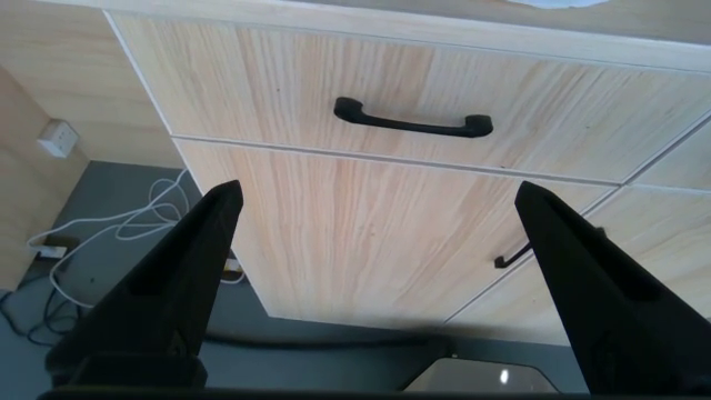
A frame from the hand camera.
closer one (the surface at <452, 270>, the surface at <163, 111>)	the surface at <163, 111>
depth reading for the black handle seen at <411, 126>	29 centimeters
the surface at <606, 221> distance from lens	42 centimeters
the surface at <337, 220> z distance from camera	46 centimeters
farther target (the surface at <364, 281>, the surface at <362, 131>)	the surface at <364, 281>
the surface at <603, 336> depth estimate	9 centimeters
